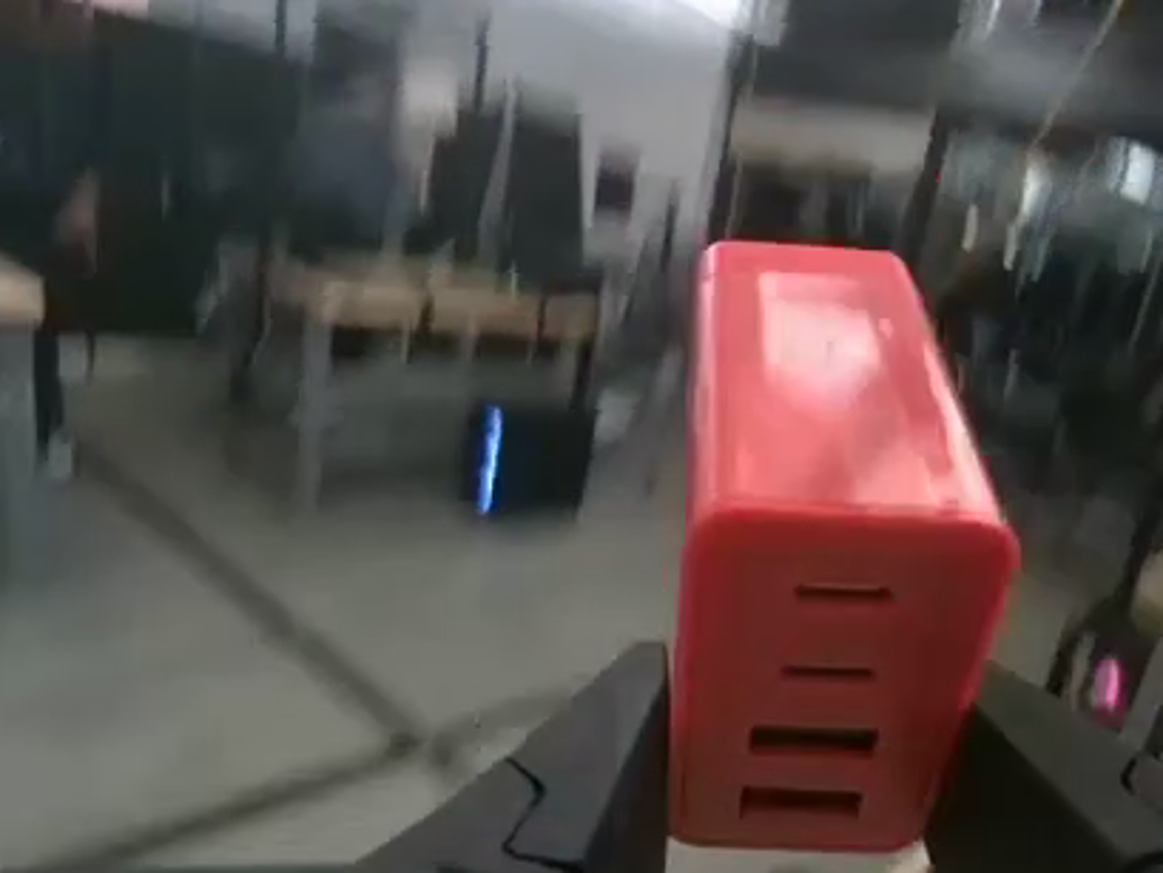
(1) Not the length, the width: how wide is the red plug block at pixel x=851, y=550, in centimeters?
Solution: Looks like 2.7 centimeters.
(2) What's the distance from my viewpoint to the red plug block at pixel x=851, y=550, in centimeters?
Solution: 7.2 centimeters from the camera.
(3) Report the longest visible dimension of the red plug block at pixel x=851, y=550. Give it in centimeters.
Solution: It comes to about 6.5 centimeters.
